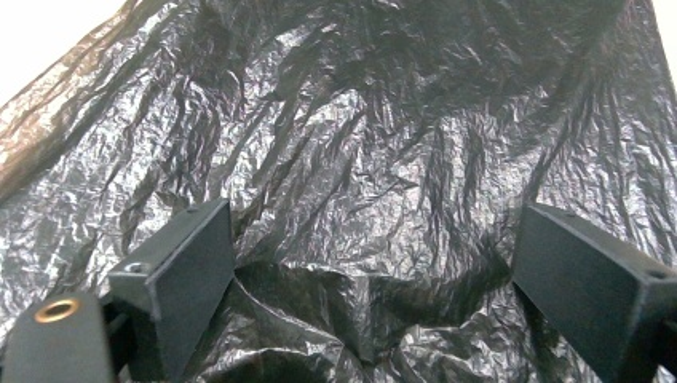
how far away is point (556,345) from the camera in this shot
9.1 cm
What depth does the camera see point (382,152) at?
12.9 cm
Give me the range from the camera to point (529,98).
15.3 cm
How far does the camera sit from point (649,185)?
11.7 cm
